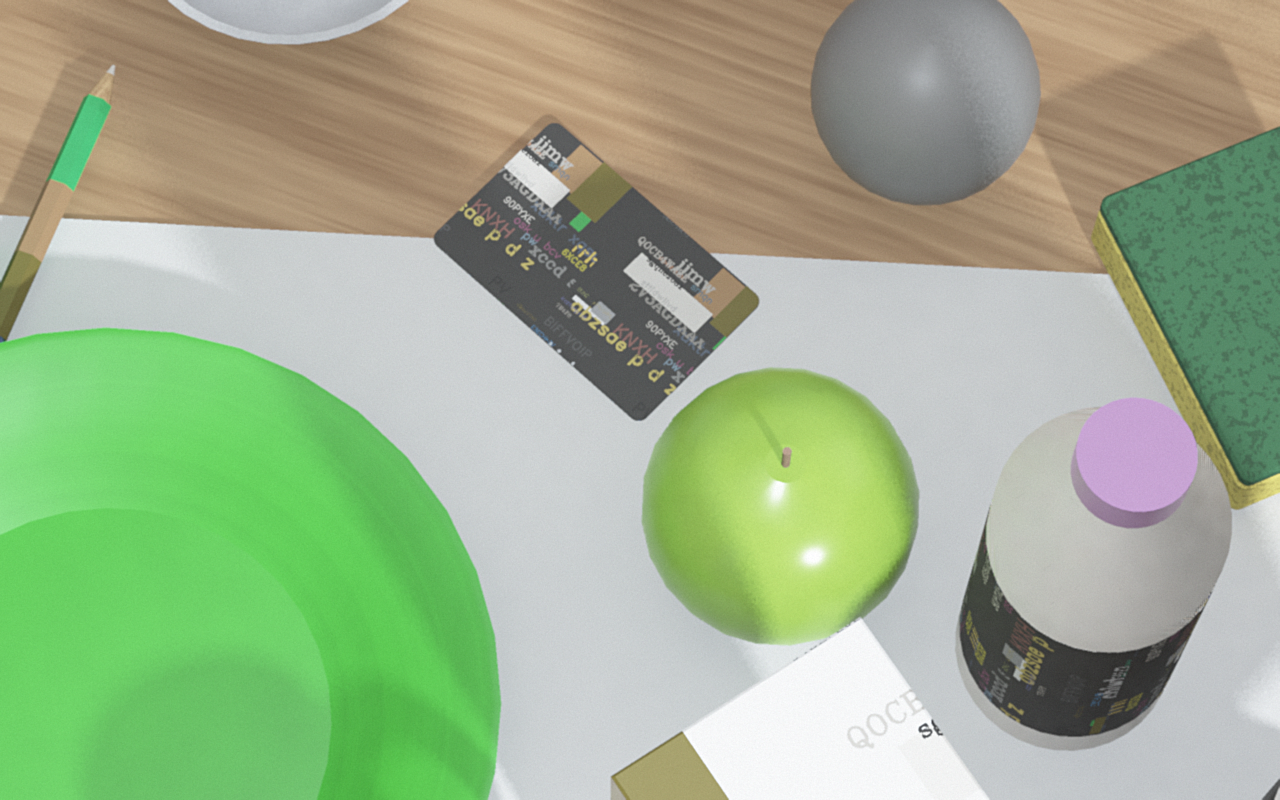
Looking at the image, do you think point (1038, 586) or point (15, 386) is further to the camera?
point (15, 386)

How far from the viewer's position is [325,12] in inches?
45.71

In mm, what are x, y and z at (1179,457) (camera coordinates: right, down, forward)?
(133, 14, 944)

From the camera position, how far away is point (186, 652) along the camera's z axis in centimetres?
109.1

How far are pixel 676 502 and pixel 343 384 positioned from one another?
0.127 m

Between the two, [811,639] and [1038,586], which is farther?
[811,639]

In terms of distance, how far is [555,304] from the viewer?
1132 mm

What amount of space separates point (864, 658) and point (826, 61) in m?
0.269

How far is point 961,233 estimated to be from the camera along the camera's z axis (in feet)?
3.755

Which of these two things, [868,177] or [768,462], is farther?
[868,177]

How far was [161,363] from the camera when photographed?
110.4 centimetres

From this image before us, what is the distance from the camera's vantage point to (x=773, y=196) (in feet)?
3.767

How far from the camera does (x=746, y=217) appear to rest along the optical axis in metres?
1.146

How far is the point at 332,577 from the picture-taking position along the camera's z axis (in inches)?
43.08

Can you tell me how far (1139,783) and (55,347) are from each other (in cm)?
33.5

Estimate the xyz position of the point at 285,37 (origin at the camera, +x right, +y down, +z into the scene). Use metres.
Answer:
(-0.105, -0.108, 1.138)

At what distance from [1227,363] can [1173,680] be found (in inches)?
3.63
